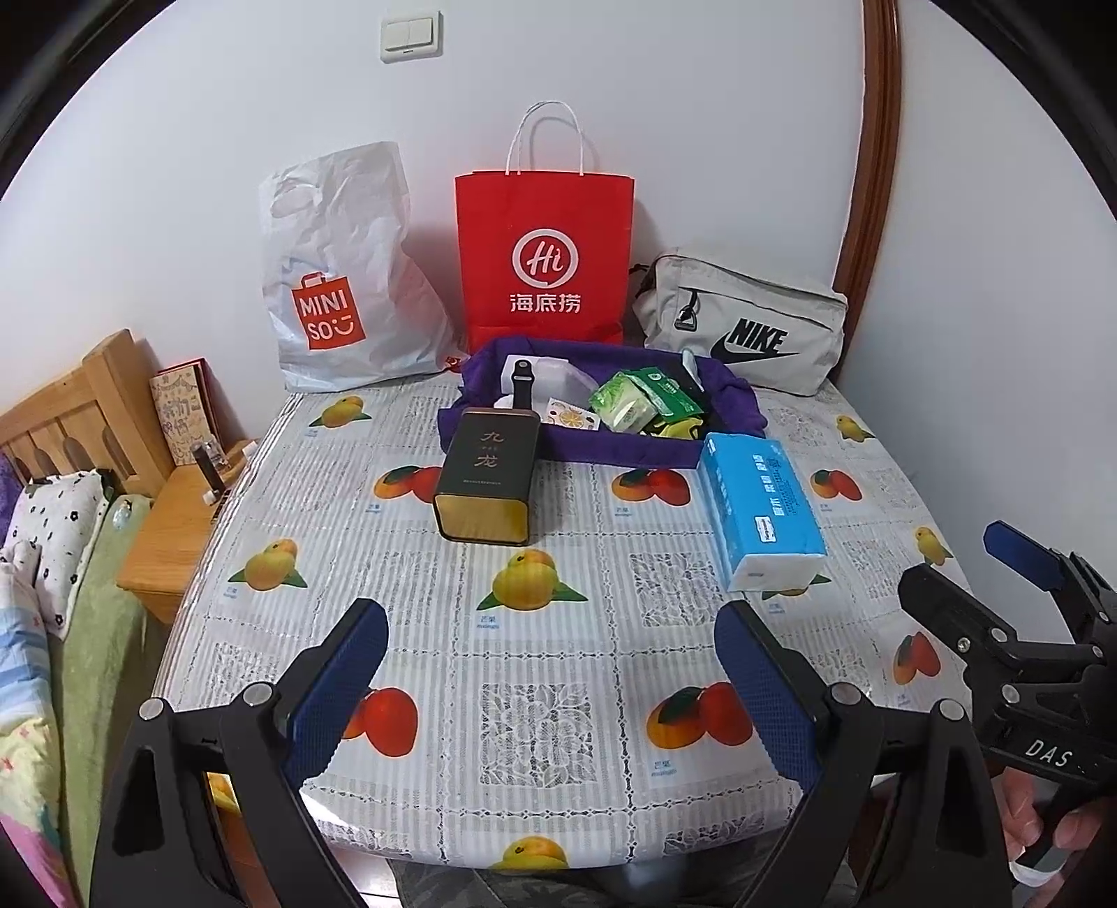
In top-left-origin pixel coordinates, is the y of the grey Nike pouch minus the y of the blue tissue pack negative or positive?
[A] positive [B] negative

[B] negative

A gripper starting at the camera moves straight at a fixed speed. Which of the blue tissue pack or the grey Nike pouch takes more time to reach?
[A] the blue tissue pack [B] the grey Nike pouch

[B] the grey Nike pouch

Is the blue tissue pack neither right of the centre nor in the exact middle of the photo?
[A] yes [B] no

[B] no

